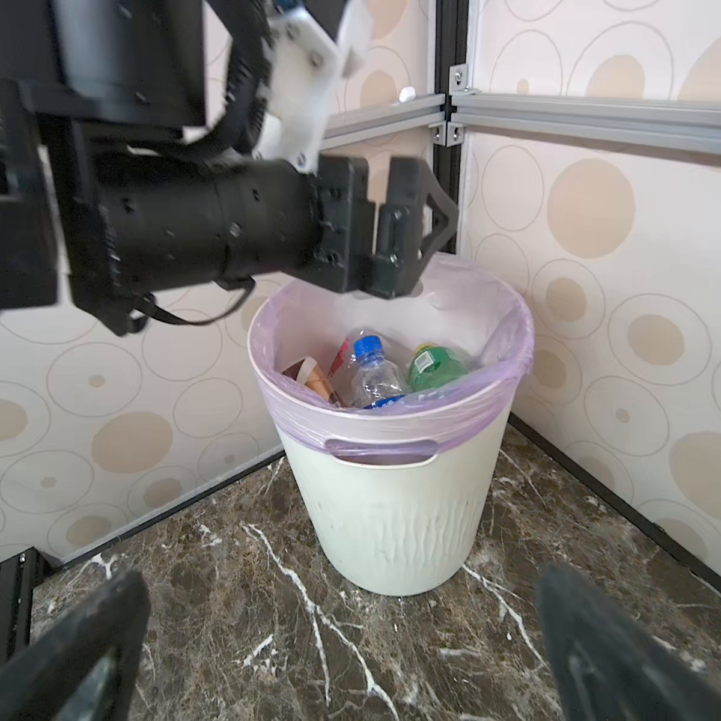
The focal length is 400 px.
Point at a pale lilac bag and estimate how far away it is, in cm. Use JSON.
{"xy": [465, 311], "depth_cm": 46.1}
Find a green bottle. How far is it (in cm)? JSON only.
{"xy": [437, 366], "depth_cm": 40.1}
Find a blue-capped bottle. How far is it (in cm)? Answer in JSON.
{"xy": [381, 384], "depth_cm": 40.8}
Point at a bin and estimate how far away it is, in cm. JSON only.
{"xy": [393, 467], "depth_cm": 32.1}
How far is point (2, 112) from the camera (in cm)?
12.5
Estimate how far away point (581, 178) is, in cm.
46.1
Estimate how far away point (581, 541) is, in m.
0.502
